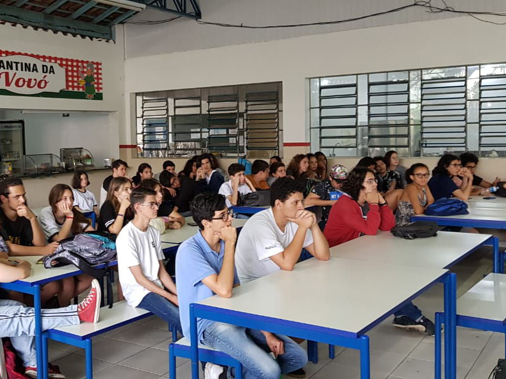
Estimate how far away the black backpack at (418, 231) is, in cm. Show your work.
Edge pixels: (391, 233), (439, 227)
Real span ≈ 31.6 cm
Apparent span = sqrt((439 - 391)^2 + (233 - 227)^2) = 48 px
Focal length ≈ 620 px
Distance from the camera = focal length * real span / apparent span = 620 * 31.6 / 48 = 408.2 cm
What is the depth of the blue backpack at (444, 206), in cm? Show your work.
Edge pixels: (425, 210), (468, 207)
Real span ≈ 34.7 cm
Apparent span = sqrt((468 - 425)^2 + (210 - 207)^2) = 43 px
Distance from the camera = focal length * real span / apparent span = 620 * 34.7 / 43 = 500.3 cm
